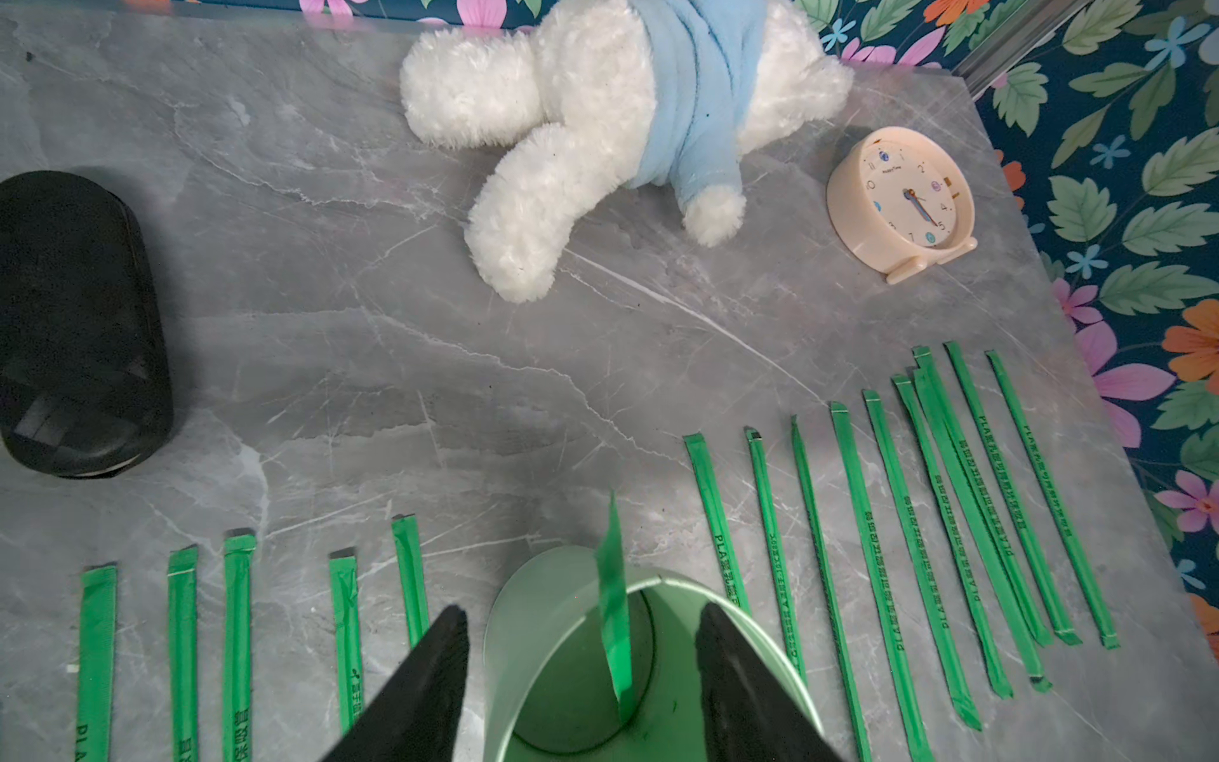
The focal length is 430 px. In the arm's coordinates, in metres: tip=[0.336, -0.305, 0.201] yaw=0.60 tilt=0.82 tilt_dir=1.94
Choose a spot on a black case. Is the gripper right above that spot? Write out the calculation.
Black case: at (86, 403)
Going straight down, the gripper lands at: (520, 570)
Offset right in the picture ≈ -0.218 m
Offset up in the picture ≈ 0.078 m
Picture right, in the arm's axes = (cos(yaw), sin(yaw)) = (cos(0.60), sin(0.60)) = (0.825, 0.565)
Picture up, in the arm's axes = (-sin(yaw), cos(yaw)) = (-0.565, 0.825)
Move = offset right × picture right + offset up × picture up = -0.218 × (0.825, 0.565) + 0.078 × (-0.565, 0.825) = (-0.224, -0.059) m
Target = tip + move = (0.336, -0.305) + (-0.224, -0.059) = (0.112, -0.364) m
Distance to move = √((-0.224)² + (-0.059)²) = 0.232 m
Lined up (within 0.02 m)? 0.232 ≥ 0.02, so no
